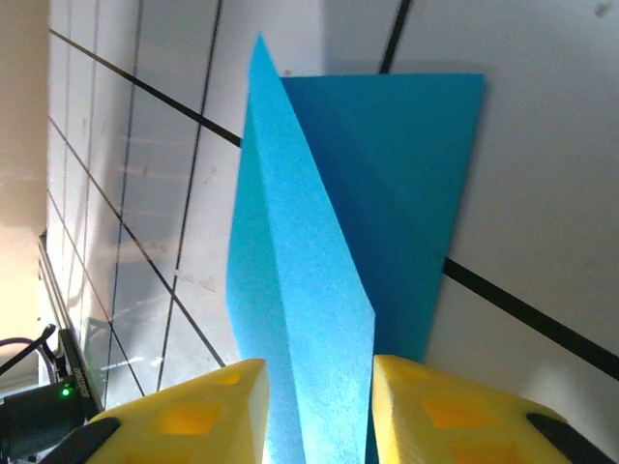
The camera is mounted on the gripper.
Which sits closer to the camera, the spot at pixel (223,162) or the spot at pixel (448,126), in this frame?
The spot at pixel (448,126).
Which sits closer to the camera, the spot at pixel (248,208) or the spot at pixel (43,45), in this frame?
The spot at pixel (248,208).
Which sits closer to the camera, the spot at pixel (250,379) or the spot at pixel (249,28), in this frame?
The spot at pixel (250,379).
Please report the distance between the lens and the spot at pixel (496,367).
0.085 m.
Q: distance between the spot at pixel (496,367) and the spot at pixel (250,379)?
0.055 m.
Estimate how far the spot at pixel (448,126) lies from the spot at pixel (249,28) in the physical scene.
0.098 m.
